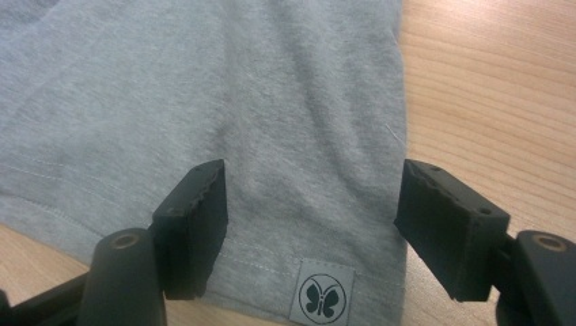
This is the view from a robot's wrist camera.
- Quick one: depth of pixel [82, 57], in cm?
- ~15.9 cm
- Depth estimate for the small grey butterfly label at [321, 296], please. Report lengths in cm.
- ~9.1 cm
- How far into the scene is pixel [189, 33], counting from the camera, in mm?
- ~164 mm
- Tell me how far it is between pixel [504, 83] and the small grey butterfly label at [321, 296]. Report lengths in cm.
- ~13.9 cm
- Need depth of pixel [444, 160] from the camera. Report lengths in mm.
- ~131 mm
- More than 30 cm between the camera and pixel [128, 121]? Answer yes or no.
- no
